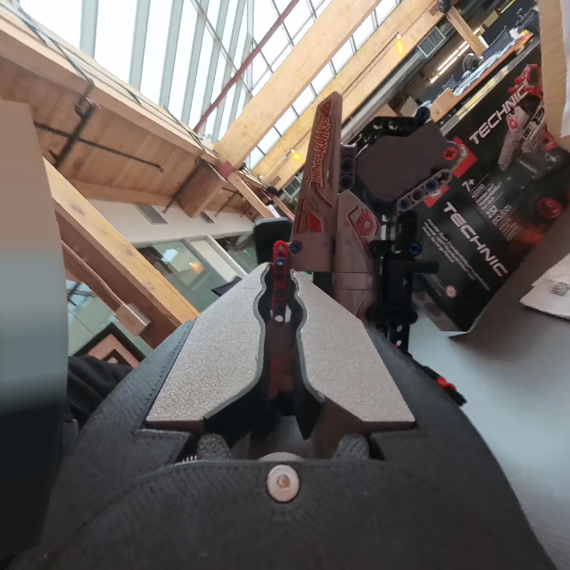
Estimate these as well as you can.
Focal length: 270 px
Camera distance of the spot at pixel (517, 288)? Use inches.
Approx. 9.6 inches
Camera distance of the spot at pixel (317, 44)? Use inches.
Approx. 189.6 inches
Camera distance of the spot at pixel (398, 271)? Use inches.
Approx. 5.4 inches
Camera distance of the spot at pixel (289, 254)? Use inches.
Approx. 5.6 inches
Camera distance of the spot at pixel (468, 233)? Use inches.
Approx. 10.1 inches
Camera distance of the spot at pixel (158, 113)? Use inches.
Approx. 150.9 inches
